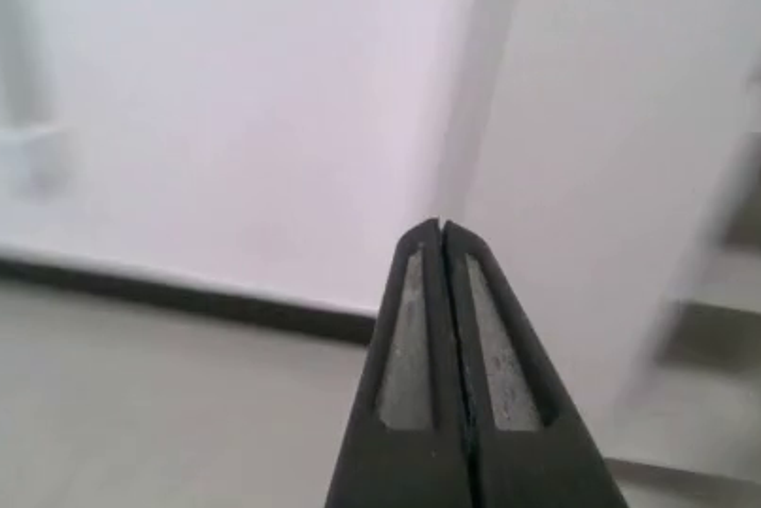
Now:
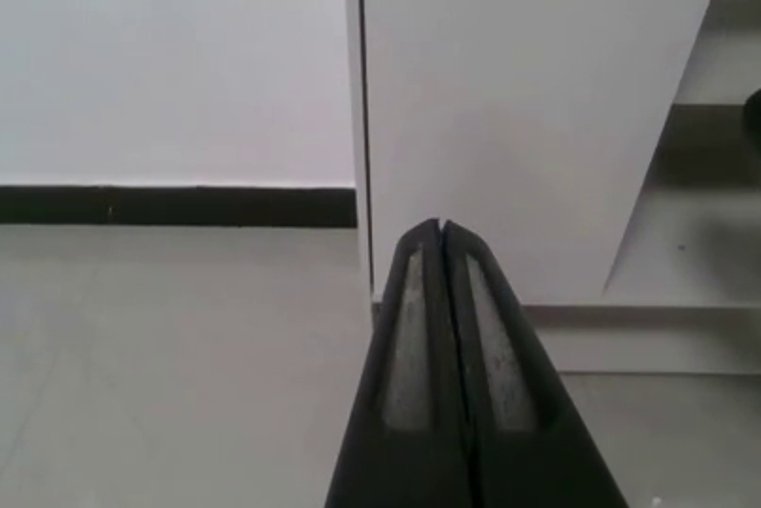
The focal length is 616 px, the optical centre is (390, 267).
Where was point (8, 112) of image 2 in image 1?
[110, 204]
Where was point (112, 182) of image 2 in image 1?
[180, 275]
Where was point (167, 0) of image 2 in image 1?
[274, 144]
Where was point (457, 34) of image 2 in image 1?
[527, 238]
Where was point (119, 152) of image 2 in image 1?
[195, 252]
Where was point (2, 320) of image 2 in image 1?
[60, 384]
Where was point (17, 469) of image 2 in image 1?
out of view
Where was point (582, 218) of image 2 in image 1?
[596, 385]
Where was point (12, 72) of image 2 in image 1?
[125, 174]
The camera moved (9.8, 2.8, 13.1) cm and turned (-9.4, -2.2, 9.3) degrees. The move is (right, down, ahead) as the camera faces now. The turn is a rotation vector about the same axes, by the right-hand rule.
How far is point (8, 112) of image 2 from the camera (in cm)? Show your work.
Match in image 1: (110, 204)
Lens distortion: small
Corrected for the turn = (110, 204) rotated by (9.4, 2.2, -9.3) degrees = (117, 147)
Parallax in x = 117 - 8 = 109 px
Pixels from centre = 117 - 390 = -273 px
Depth = (focal length × move right - pixels from centre × move ahead) / parallax = (616 × 9.8 - (-273) × 13.1) / 109 = (6036.8 - (-3576.3)) / 109 = 9613.1 / 109 = 88.2 cm
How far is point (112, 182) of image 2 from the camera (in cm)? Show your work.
Match in image 1: (180, 275)
Lens distortion: small
Corrected for the turn = (180, 275) rotated by (9.4, 2.2, -9.3) degrees = (201, 206)
Parallax in x = 201 - 112 = 89 px
Pixels from centre = 201 - 390 = -189 px
Depth = (focal length × move right - pixels from centre × move ahead) / parallax = (616 × 9.8 - (-189) × 13.1) / 89 = (6036.8 - (-2475.9)) / 89 = 8512.7 / 89 = 95.6 cm
